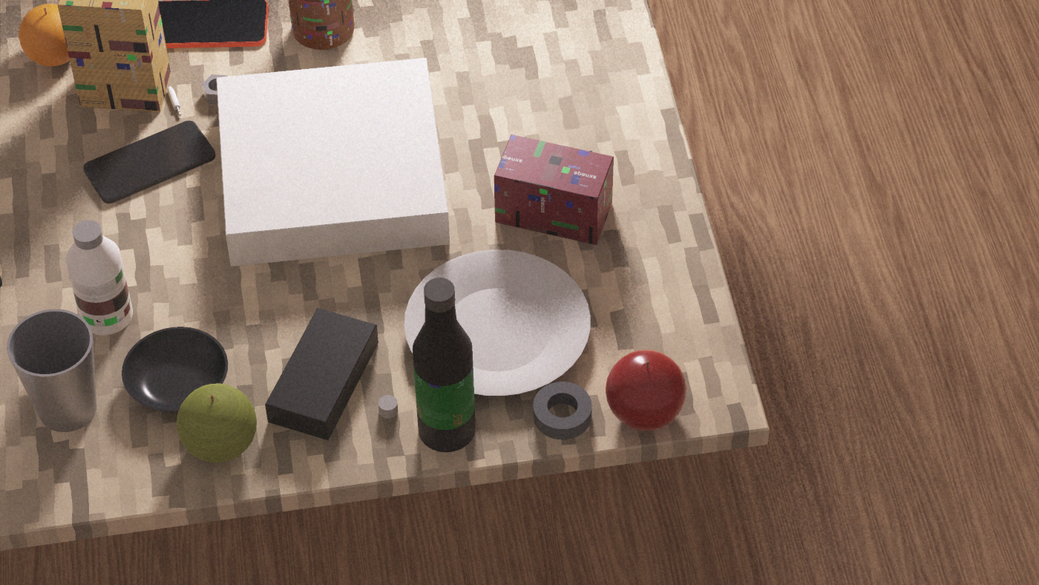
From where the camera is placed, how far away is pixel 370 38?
109.57 inches

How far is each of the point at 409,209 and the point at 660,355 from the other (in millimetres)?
344

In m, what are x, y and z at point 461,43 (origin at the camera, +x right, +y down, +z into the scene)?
(-0.070, -0.299, 2.776)

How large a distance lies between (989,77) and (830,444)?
2.497 ft

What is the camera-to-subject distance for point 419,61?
2680 millimetres

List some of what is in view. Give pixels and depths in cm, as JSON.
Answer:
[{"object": "plate", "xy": [511, 318], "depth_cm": 250.6}, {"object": "cap", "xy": [388, 406], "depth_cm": 241.9}]

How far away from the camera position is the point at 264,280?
2.55m

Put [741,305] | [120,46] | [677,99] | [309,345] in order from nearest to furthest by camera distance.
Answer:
[309,345] → [120,46] → [741,305] → [677,99]

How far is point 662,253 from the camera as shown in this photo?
2567 mm

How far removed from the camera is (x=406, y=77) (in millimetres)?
2665

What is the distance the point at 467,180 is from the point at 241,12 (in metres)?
0.38

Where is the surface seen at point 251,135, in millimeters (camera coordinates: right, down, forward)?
(-302, -177, 2609)

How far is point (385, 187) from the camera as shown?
255.8cm

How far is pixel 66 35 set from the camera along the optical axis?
262.2 centimetres

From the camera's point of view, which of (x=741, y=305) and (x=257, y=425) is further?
(x=741, y=305)

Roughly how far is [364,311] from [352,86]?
0.961 ft

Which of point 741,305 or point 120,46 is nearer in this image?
point 120,46

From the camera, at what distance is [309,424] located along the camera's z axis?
239.8cm
